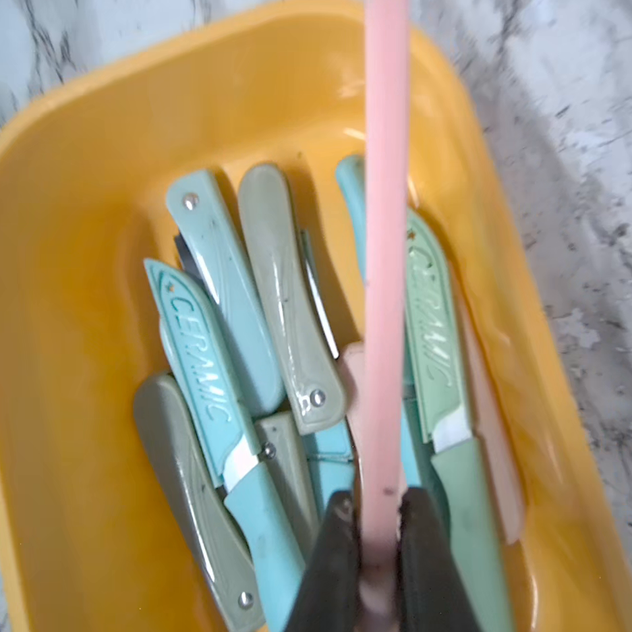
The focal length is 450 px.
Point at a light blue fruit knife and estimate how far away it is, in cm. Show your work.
Location: (195, 345)
Endpoints: (203, 452), (256, 433)
Size in the image = √((256 − 203)² + (452 − 433)²) = 56 px
Real size ≈ 2.2 cm
Depth = focal length × real size / size in the image = 450 × 2.2 / 56 = 17.7 cm
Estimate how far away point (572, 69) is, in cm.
19.0
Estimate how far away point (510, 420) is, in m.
0.171
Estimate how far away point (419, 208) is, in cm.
18.7
